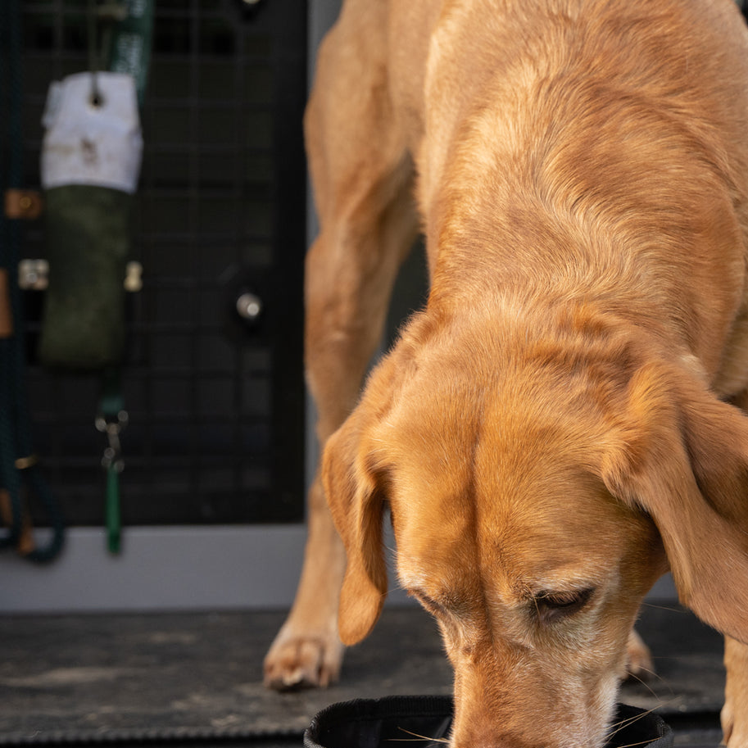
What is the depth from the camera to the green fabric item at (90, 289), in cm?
223.3
